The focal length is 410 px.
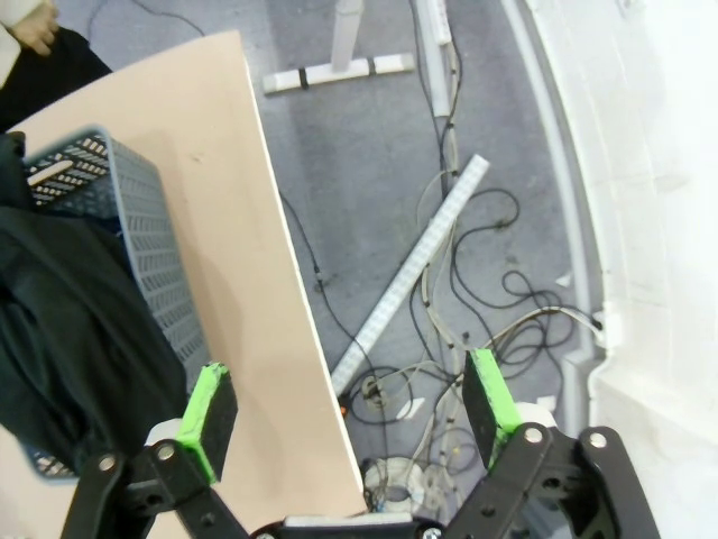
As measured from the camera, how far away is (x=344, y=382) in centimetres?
134.3

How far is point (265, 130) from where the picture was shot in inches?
49.34

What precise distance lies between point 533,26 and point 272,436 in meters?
1.563

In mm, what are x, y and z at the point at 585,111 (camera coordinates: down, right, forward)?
(-566, 759, 1162)

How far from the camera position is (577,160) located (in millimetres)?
1296

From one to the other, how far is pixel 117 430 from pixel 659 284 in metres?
1.341

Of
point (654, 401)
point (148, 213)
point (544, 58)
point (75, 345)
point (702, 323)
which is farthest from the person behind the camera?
point (544, 58)

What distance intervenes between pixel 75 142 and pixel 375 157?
1098 millimetres

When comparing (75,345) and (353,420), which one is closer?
(75,345)

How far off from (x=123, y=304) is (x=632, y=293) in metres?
1.409

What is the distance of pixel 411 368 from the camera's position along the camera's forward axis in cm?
138.1

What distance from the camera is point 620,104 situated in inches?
38.57

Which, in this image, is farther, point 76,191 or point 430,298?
point 430,298

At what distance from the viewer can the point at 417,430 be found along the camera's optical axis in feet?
4.620

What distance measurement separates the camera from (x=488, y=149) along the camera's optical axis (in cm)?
133.0

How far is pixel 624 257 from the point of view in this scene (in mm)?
1174

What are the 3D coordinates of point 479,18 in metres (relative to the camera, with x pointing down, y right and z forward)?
(-0.972, 0.446, 1.271)

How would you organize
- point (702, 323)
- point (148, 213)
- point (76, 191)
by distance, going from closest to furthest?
point (148, 213)
point (76, 191)
point (702, 323)

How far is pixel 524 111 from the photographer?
52.16 inches

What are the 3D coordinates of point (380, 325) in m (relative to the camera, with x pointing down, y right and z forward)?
(0.146, 0.069, 1.329)

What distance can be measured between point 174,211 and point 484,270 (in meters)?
1.148

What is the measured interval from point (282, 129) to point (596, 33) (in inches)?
41.66

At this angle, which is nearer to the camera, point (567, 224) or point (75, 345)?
point (75, 345)
